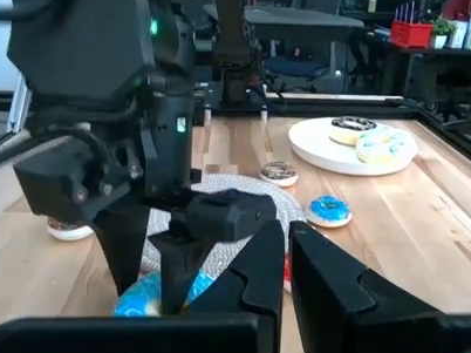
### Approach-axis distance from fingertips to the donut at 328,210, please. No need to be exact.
11 inches

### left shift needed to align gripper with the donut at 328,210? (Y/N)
N

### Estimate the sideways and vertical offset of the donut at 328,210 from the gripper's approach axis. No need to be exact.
3 inches right, then 5 inches down

